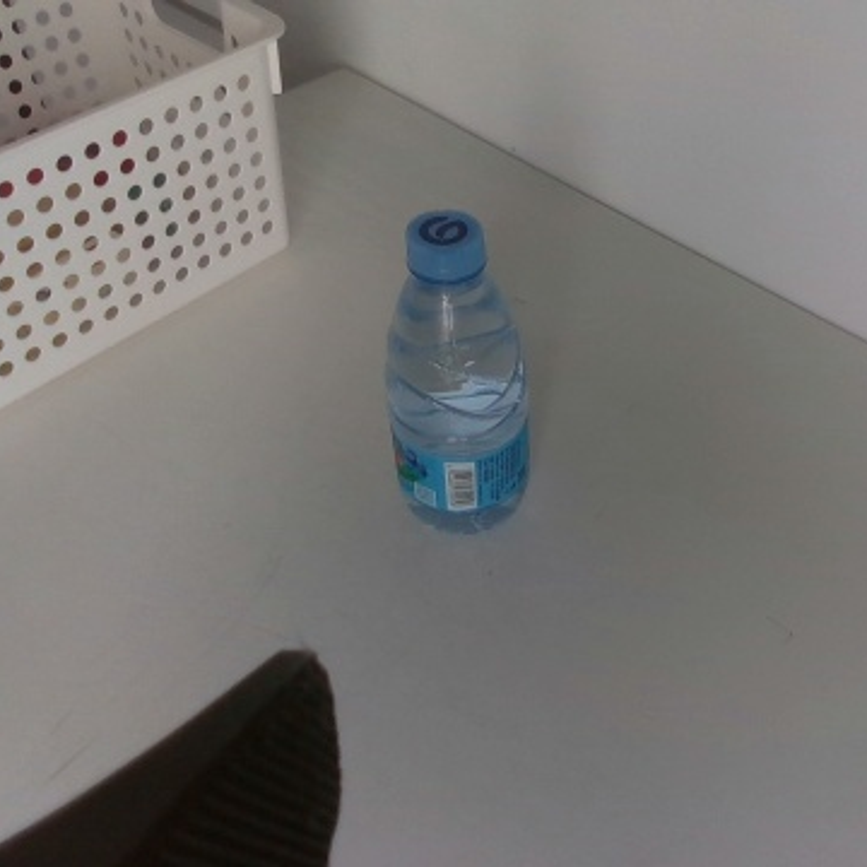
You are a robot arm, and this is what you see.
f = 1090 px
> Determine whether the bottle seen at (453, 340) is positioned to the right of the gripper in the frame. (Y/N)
N.
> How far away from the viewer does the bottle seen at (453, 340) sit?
Around 18.0 inches.
